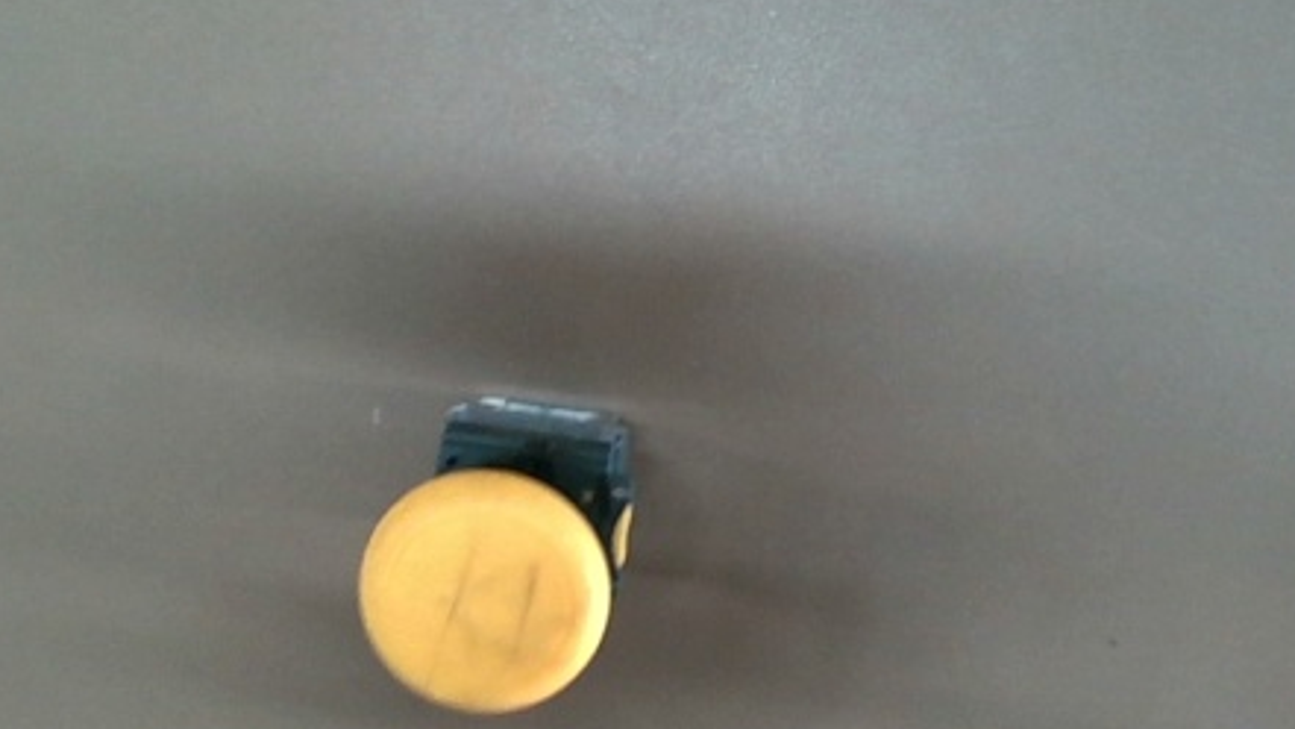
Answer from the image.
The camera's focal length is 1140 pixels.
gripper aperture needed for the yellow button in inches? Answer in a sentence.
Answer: I'd say 1.5 inches.
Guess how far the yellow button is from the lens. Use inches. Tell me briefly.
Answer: 6.8 inches from the camera.
